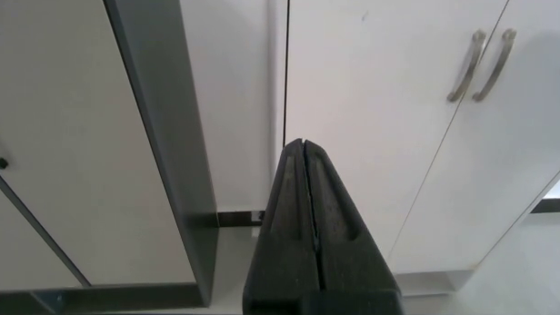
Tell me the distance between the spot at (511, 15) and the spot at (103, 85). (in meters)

0.491

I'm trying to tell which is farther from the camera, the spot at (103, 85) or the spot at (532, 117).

spot at (532, 117)

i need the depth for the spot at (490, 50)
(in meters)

0.373

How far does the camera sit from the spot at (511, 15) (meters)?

0.347

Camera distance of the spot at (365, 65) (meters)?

0.370

